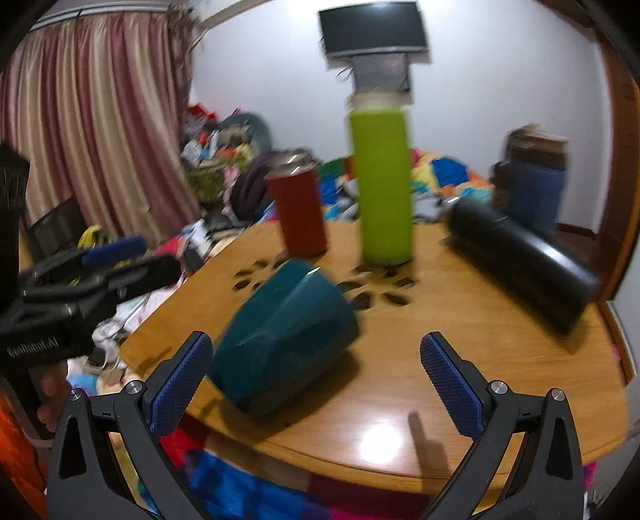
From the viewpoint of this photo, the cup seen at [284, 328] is 12.4 centimeters away.
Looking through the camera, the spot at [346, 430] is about 12.5 centimeters away.
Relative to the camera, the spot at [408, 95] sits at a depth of 136.6 centimeters.
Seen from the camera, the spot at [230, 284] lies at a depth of 28.8 centimeters.
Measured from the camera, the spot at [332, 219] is 71.0 centimeters away.
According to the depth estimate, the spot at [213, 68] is 162.3 centimeters from the camera.
